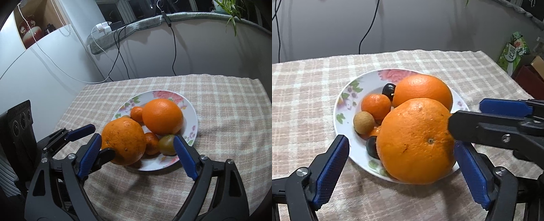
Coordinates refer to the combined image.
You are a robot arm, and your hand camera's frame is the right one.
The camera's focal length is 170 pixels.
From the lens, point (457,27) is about 22.0 inches away.
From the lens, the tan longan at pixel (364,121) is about 7.1 inches away.
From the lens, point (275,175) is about 5.4 inches away.
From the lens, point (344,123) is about 7.2 inches away.
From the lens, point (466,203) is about 6.6 inches away.
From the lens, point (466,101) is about 11.8 inches away.
